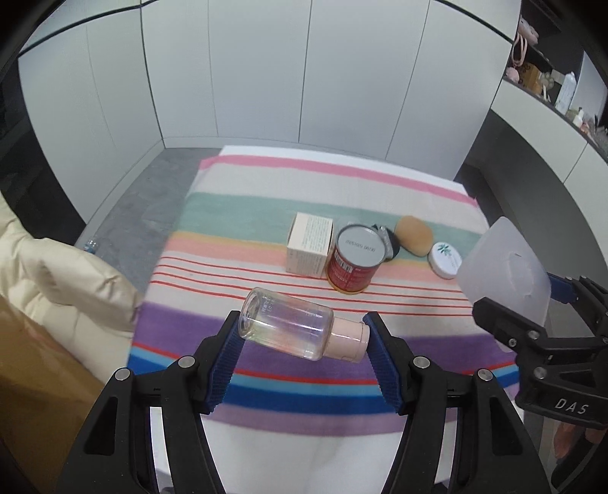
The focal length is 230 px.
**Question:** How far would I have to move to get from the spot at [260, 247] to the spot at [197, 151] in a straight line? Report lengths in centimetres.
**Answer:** 123.3 centimeters

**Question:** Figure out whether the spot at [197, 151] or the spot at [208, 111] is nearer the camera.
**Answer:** The spot at [208, 111]

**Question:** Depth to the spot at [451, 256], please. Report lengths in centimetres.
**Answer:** 29.2 centimeters

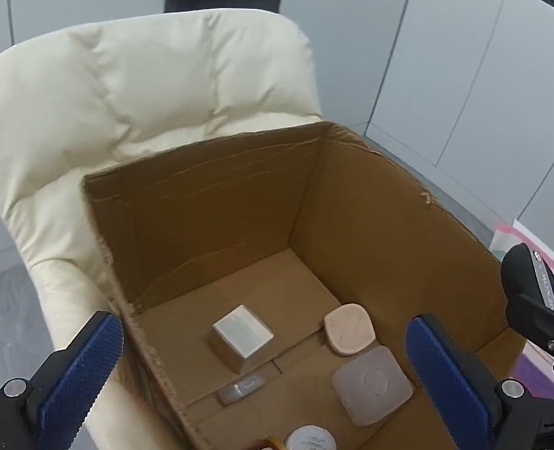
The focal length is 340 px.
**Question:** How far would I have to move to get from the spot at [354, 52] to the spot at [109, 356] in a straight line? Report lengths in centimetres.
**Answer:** 142.4 centimeters

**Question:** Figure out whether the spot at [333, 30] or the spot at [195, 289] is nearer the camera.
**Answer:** The spot at [195, 289]

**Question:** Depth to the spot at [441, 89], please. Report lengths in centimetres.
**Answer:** 129.8 centimeters

